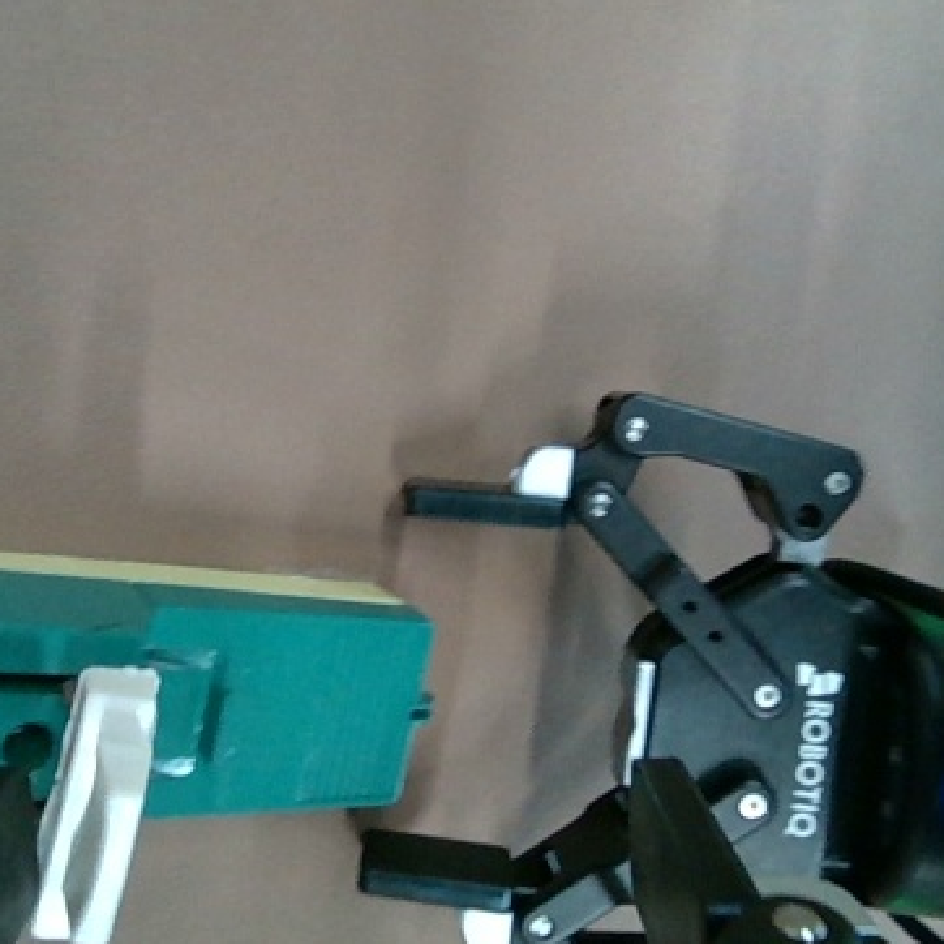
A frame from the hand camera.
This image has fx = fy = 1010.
[request] How close are the fingertips to the switch, distance-wise? No need to be exact.
[reply] About 5 cm.
[request] Which way should I jog the tool to line it up with the lever, left or right?
[reply] Left.
